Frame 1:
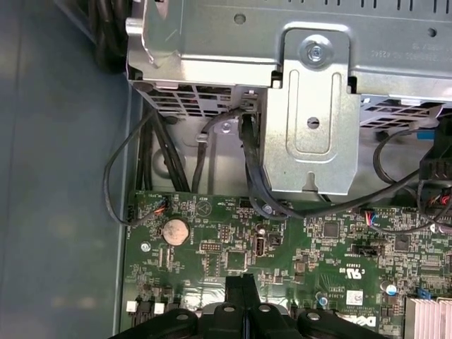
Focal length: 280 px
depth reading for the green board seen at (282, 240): 22 centimeters.
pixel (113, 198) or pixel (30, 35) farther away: Pixel (113, 198).
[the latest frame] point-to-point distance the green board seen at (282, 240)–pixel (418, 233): 11 centimeters.
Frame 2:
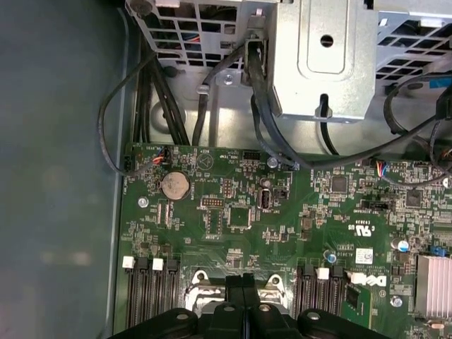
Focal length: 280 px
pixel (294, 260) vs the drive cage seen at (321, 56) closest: The drive cage seen at (321, 56).
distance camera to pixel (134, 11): 14 centimeters.
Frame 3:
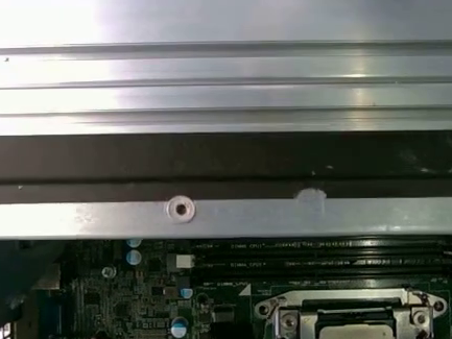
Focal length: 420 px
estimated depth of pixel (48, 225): 7 centimeters.
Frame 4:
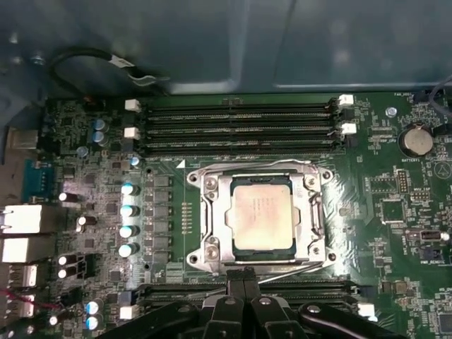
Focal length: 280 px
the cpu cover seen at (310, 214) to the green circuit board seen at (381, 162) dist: 7 centimeters.
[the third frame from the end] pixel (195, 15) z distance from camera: 15 centimeters.
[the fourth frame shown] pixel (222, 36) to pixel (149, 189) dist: 11 centimeters.
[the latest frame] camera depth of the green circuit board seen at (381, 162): 20 centimeters.
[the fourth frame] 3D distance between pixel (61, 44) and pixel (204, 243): 14 centimeters.
